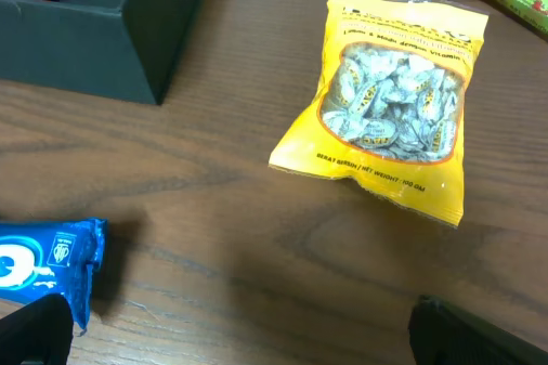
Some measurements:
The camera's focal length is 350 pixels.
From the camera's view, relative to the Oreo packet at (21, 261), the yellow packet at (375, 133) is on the right.
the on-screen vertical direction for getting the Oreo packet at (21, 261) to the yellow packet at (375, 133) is up
